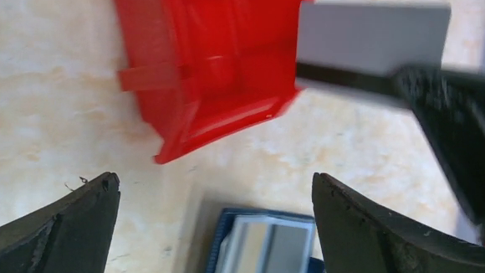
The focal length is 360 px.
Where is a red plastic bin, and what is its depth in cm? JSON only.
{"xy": [209, 34], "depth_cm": 28.4}
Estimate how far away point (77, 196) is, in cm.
12.0
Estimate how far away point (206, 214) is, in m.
0.295
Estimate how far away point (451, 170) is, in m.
0.164
